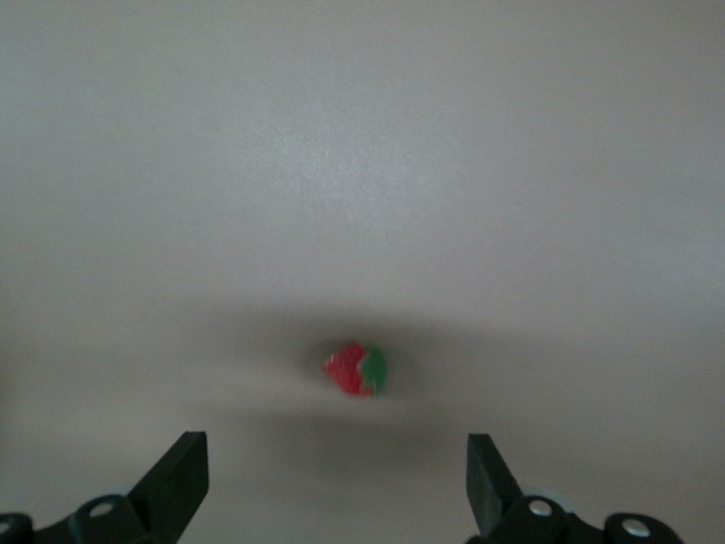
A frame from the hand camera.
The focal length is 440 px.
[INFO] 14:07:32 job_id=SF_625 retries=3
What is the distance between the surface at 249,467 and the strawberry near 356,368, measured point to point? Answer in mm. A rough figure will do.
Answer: 97 mm
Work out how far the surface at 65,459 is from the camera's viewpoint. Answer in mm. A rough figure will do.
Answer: 266 mm
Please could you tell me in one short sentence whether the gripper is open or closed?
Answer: The gripper is open.
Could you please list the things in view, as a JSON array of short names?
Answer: ["strawberry", "gripper fingers", "pale grey surface"]
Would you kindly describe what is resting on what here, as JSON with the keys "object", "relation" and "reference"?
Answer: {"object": "strawberry", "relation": "on", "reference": "pale grey surface"}
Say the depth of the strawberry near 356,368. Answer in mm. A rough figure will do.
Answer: 243 mm
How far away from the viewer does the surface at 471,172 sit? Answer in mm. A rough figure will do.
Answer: 258 mm
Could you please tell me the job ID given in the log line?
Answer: SF_625
